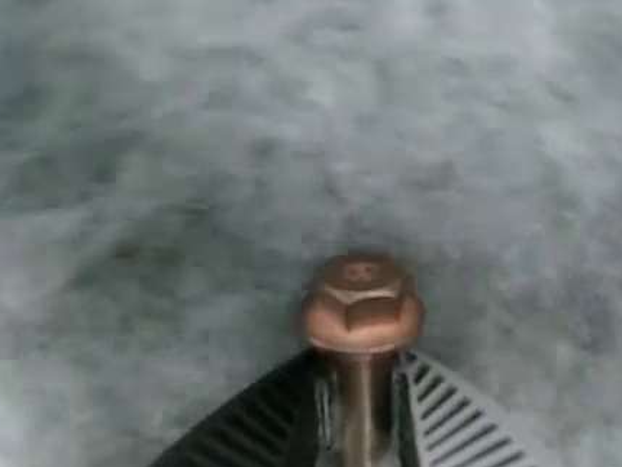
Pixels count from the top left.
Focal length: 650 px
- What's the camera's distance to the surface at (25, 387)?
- about 13.6 centimeters
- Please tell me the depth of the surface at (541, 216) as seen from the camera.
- about 11.4 centimeters
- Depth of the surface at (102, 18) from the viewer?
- about 11.7 centimeters
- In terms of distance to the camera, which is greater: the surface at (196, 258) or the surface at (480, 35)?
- the surface at (196, 258)
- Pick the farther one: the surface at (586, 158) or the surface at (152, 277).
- the surface at (152, 277)
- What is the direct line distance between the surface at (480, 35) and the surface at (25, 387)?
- about 11.0 centimeters
